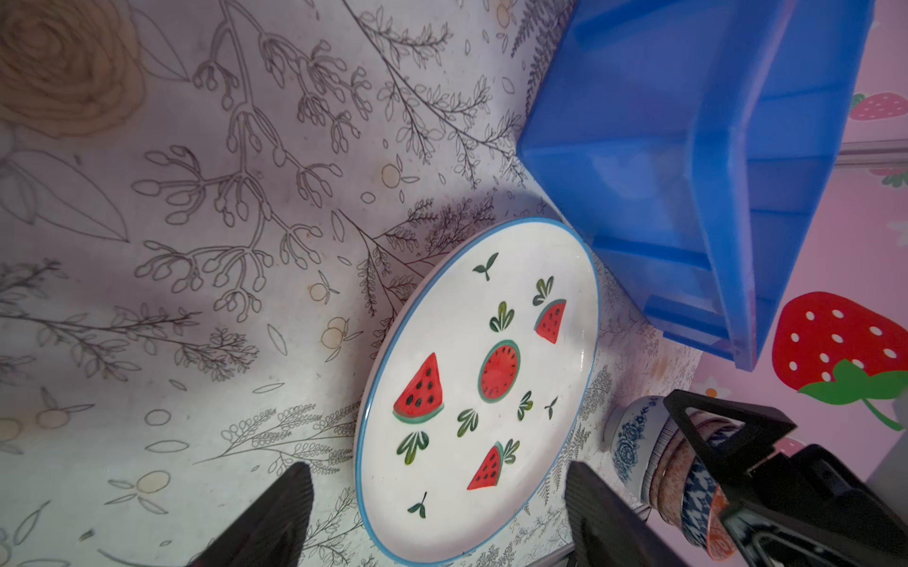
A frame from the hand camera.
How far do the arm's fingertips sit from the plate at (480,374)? 104 mm
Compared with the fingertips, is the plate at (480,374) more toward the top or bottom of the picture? top
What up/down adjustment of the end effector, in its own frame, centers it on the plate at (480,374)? down 40 mm
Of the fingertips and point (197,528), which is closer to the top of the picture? the fingertips
